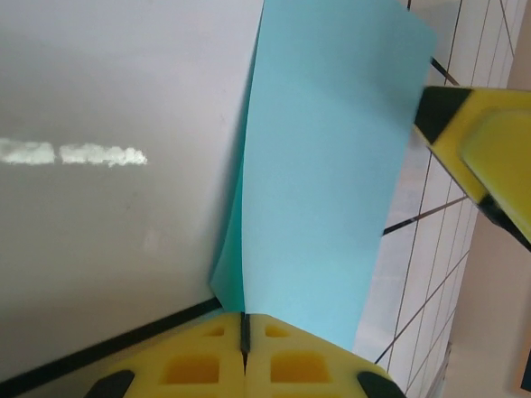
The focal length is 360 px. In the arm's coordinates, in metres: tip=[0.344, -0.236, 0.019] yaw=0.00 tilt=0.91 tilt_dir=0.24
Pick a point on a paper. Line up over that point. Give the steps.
Paper: pixel (343, 55)
Spot straight below the gripper: (224, 321)
Error right in the picture ≈ 0.061 m
Error up in the picture ≈ 0.073 m
Picture right, in the arm's axes = (cos(yaw), sin(yaw)) = (cos(0.00), sin(0.00)) = (1.000, 0.000)
Picture up, in the arm's axes = (-sin(yaw), cos(yaw)) = (0.000, 1.000)
Move = error right * picture right + error up * picture up = 0.061 * (1.000, 0.000) + 0.073 * (0.000, 1.000) = (0.061, 0.073) m
Goal = tip + move = (0.344, -0.236) + (0.061, 0.073) = (0.405, -0.163) m
Distance to move = sqrt(0.061^2 + 0.073^2) = 0.095 m
Lined up before moving (within 0.02 m)? 0.095 >= 0.02, so no
